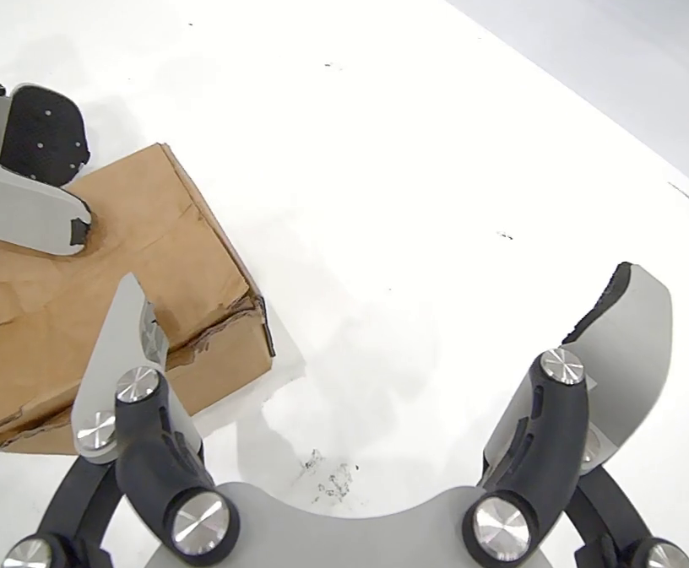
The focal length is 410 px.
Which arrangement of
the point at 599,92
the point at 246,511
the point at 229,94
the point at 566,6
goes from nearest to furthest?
1. the point at 246,511
2. the point at 229,94
3. the point at 599,92
4. the point at 566,6

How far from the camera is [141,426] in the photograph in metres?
0.08

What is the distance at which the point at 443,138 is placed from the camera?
26.8 cm

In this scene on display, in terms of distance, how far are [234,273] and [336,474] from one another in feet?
0.36

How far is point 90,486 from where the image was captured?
0.08 meters

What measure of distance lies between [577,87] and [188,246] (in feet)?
4.91

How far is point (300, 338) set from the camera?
21.3 centimetres

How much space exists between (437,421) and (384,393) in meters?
0.03

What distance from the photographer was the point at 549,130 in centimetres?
27.8

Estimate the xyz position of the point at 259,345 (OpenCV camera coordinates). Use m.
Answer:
(-0.036, 0.026, 0.171)

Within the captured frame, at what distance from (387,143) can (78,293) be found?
7.60 inches

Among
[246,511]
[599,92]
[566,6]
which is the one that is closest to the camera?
[246,511]

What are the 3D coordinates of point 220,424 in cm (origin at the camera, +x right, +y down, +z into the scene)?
(-5.8, 6.5, 19.7)

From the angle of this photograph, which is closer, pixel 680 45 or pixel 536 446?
pixel 536 446

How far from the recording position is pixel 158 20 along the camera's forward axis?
0.979ft

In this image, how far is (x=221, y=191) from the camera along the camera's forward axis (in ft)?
0.80

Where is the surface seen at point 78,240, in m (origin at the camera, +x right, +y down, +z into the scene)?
(-0.091, -0.014, 0.143)

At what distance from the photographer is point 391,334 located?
0.22m

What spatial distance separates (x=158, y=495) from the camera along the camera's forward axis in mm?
69

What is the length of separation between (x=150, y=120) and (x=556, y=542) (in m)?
0.32

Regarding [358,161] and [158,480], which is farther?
[358,161]

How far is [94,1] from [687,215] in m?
0.47

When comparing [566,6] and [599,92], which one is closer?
[599,92]
